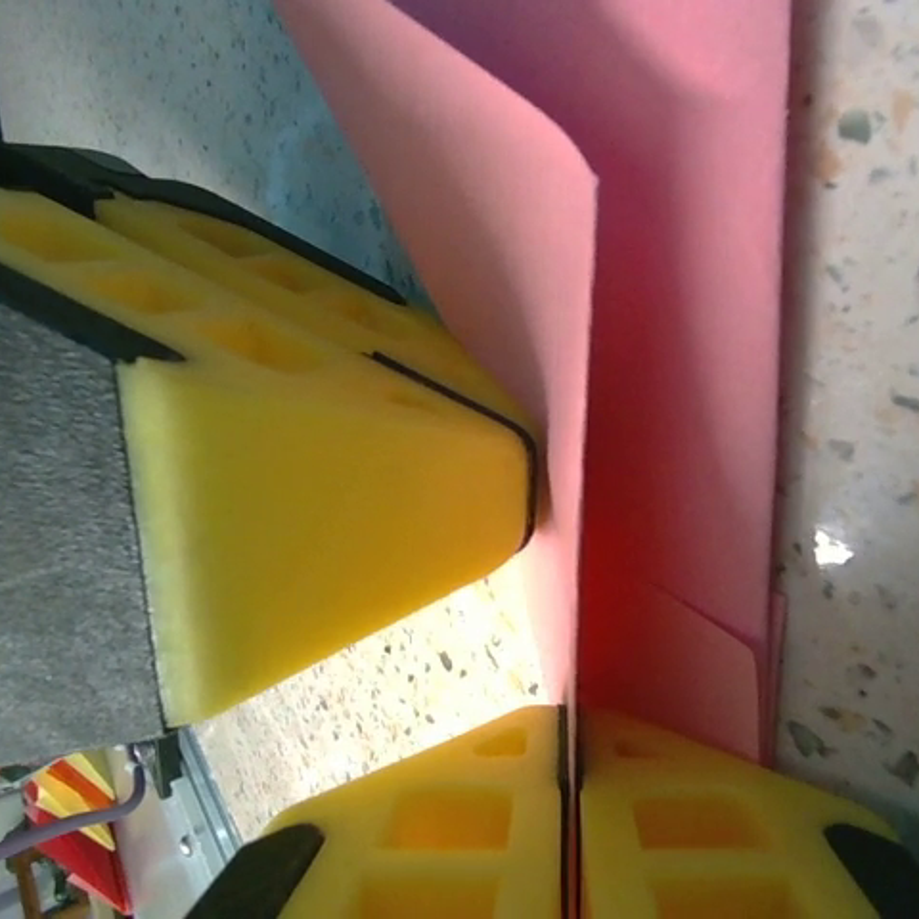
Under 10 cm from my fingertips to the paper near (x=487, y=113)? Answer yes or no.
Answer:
yes
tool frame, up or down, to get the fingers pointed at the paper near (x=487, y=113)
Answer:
up
